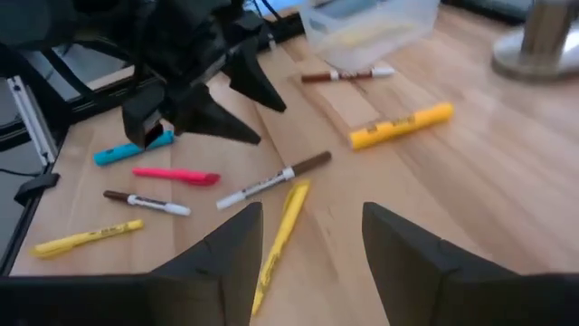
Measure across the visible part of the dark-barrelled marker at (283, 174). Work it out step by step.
True size: about 13.5 cm
Opposite edges: (217, 205), (330, 154)
Apparent size = sqrt((330 - 217)^2 + (205 - 154)^2) = 124 px
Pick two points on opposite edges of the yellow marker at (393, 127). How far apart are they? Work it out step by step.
True size: about 11.9 cm
Opposite edges: (351, 142), (453, 107)
Apparent size = sqrt((453 - 351)^2 + (142 - 107)^2) = 108 px
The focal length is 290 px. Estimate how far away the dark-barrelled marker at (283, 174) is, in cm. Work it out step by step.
Distance from the camera = focal length * true size / apparent size = 290 * 13.5 / 124 = 31.6 cm
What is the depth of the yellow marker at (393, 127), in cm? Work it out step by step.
Distance from the camera = focal length * true size / apparent size = 290 * 11.9 / 108 = 32.0 cm
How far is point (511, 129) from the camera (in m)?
0.302
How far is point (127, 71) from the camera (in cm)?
62.3
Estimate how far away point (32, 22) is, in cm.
19.5
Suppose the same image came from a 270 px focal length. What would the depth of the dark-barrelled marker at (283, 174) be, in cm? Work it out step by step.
Distance from the camera = focal length * true size / apparent size = 270 * 13.5 / 124 = 29.4 cm
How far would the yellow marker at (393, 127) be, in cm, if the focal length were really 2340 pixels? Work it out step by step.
Distance from the camera = focal length * true size / apparent size = 2340 * 11.9 / 108 = 257.8 cm
